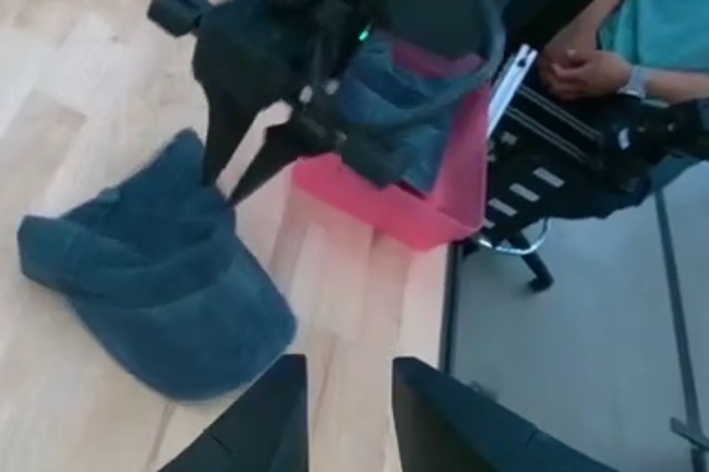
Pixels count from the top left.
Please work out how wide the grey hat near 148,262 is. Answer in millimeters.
125 mm
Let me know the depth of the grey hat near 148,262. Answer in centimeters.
41.6 cm
